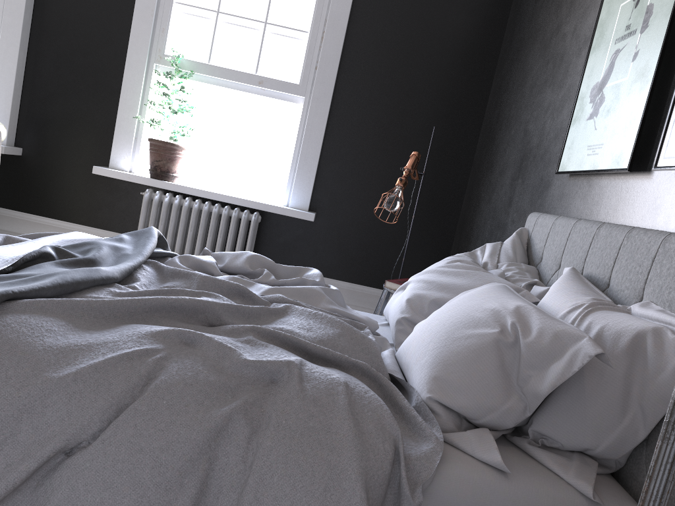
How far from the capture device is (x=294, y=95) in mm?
5217

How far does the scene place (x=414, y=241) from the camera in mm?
5507

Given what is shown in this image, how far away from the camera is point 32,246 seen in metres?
2.44

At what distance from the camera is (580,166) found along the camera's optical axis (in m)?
2.83

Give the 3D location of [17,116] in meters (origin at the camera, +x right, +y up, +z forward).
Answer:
(-2.92, 1.35, 5.33)

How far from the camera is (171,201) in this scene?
5.16 m

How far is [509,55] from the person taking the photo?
16.1 feet

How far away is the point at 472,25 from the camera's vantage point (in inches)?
206

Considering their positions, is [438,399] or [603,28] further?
[603,28]

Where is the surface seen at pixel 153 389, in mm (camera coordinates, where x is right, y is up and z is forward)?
(-468, -318, 1485)

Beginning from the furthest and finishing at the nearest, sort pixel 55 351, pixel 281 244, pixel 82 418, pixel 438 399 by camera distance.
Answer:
pixel 281 244 → pixel 438 399 → pixel 55 351 → pixel 82 418

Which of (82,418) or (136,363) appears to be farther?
(136,363)

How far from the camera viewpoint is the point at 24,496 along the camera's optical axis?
1381 millimetres

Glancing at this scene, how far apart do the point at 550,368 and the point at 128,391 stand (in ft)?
3.66

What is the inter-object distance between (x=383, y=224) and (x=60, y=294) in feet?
12.8

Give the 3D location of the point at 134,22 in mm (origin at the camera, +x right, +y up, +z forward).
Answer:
(-1769, 2119, 5102)

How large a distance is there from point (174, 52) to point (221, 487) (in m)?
4.43

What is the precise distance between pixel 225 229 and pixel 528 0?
10.3 feet

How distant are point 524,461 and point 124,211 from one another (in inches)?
185

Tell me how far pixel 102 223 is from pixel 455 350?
4567 mm

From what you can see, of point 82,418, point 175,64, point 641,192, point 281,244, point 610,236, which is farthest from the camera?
point 281,244

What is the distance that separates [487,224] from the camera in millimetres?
4451

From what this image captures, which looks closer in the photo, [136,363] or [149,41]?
[136,363]
